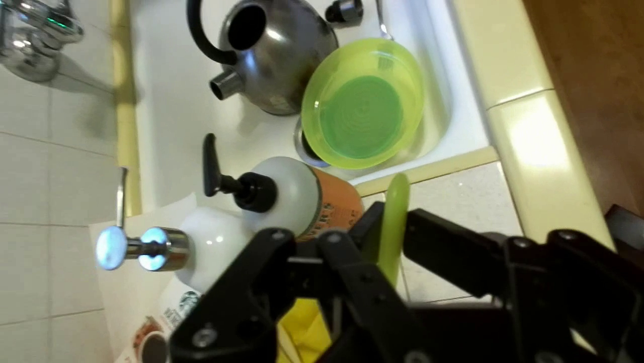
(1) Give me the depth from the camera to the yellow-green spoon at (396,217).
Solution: That's 0.147m.
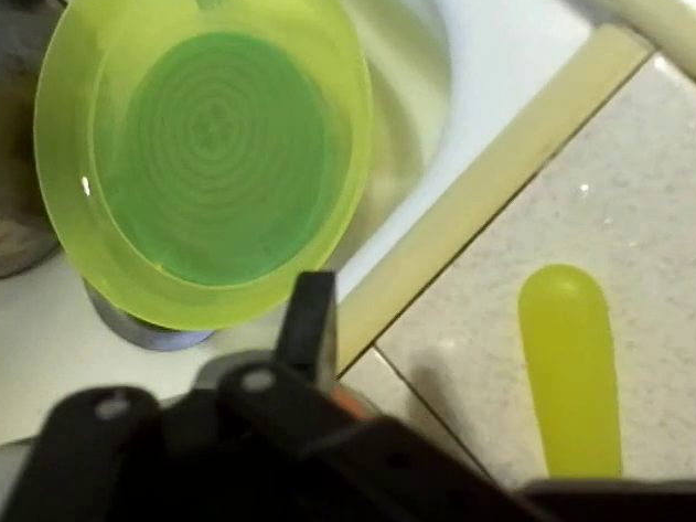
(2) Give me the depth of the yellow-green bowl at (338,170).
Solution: That's 0.360m.
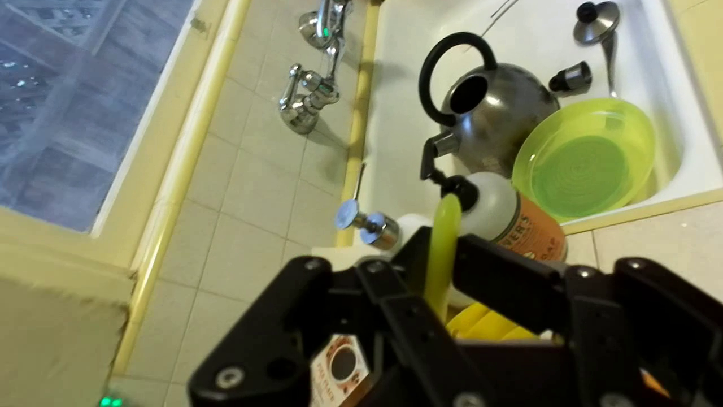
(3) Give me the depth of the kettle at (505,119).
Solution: That's 0.651m.
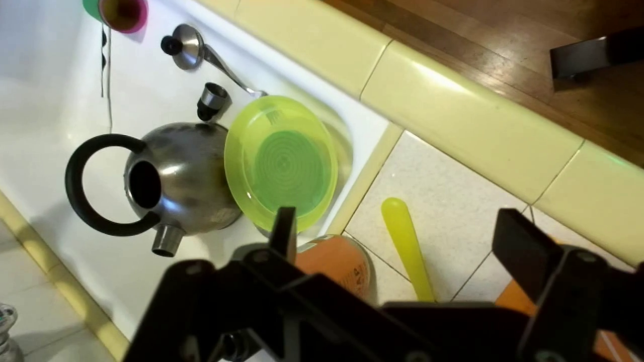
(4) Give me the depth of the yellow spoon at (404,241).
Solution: That's 0.309m.
